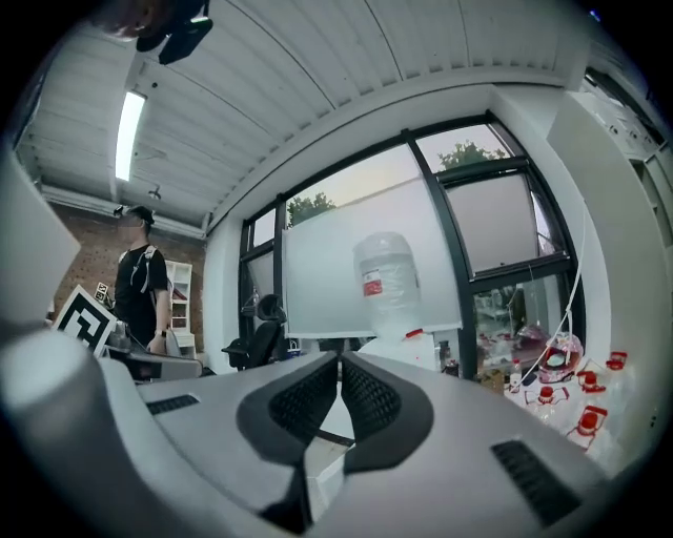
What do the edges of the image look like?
The corners are black and the view is curved, as with a fisheye lens.
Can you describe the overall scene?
This is an indoor room with a white ceiling, a brick wall and large dark-framed windows. A person in dark clothes stands on the left, and clear plastic containers with red caps are gathered on the right. A gripper with dark finger pads fills the foreground.
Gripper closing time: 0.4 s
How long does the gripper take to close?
0.4 s
depth of the point at 307,238
Measure in centimeters.
About 173 centimeters.
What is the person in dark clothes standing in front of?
The person is standing in front of a brick wall and a white shelf.
I need the depth offset of the point at 276,194 relative to the point at 351,164, please. Measure in centimeters.
About 50 centimeters.
Of the point at 332,268 and the bottle seen at 388,281, which has the smaller depth?
The bottle seen at 388,281.
